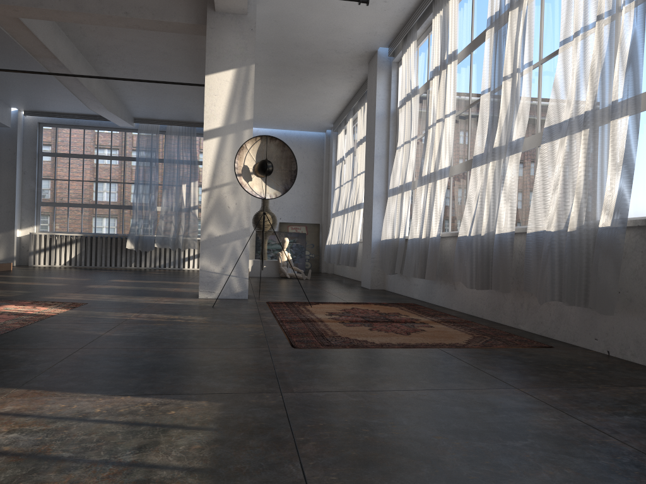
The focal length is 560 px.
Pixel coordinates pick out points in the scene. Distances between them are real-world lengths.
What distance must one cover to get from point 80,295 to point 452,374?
5.31m

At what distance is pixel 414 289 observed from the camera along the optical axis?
25.2 feet

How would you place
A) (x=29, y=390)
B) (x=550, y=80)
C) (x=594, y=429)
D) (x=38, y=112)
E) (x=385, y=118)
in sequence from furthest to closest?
(x=38, y=112)
(x=385, y=118)
(x=550, y=80)
(x=29, y=390)
(x=594, y=429)

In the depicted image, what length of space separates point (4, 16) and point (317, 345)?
20.2 feet

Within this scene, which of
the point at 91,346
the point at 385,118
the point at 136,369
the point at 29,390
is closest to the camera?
the point at 29,390

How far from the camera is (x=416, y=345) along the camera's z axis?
12.3ft

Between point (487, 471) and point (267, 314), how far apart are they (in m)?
3.88

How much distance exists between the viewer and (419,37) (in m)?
8.13

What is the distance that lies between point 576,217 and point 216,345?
2472 millimetres

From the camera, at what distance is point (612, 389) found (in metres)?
2.66

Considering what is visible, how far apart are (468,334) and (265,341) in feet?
5.23

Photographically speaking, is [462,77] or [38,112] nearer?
[462,77]

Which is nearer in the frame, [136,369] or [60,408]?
[60,408]

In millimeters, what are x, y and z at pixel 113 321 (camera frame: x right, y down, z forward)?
(-1888, 541, 4517)

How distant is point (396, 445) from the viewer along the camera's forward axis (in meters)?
1.80

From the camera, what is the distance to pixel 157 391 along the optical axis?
7.79 ft

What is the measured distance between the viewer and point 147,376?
104 inches

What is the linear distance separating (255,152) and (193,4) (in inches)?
82.9

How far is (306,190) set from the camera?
15915 millimetres

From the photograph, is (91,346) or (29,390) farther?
(91,346)

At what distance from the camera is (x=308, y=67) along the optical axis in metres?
10.2

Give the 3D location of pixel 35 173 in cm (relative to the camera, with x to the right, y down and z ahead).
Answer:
(-815, -211, 1459)

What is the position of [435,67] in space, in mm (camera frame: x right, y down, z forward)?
(1106, -2337, 6970)
